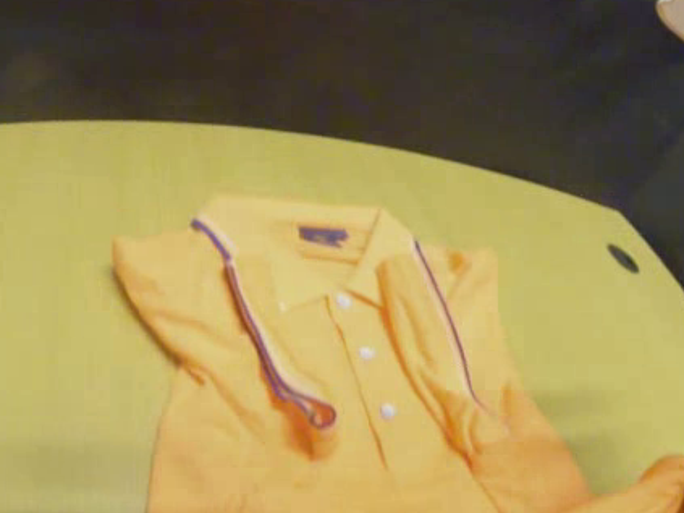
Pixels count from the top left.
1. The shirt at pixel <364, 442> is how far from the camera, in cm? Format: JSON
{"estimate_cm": 28.4}
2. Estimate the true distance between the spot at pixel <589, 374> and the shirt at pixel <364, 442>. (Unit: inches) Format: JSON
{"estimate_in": 10.4}
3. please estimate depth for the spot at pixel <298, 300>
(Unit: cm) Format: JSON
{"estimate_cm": 37.3}
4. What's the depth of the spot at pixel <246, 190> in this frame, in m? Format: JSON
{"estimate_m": 0.489}
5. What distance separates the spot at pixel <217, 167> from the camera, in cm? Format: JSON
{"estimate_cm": 50.9}
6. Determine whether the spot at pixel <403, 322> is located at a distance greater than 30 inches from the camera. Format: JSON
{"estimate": false}
